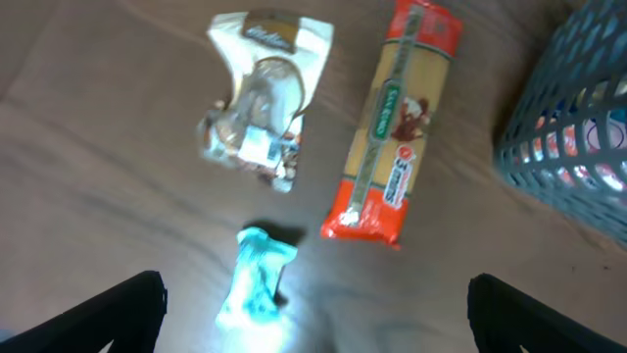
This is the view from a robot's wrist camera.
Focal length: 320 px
(1) Which way should I jog the tool to line it up with the red spaghetti packet at (368,211), left or right?
Solution: right
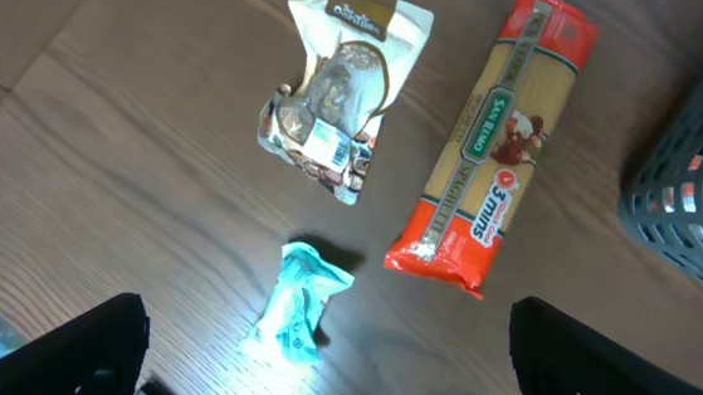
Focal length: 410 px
(2) Which way should I jog the tool to line it up with the red spaghetti packet at (445,248), left or right?
Solution: right
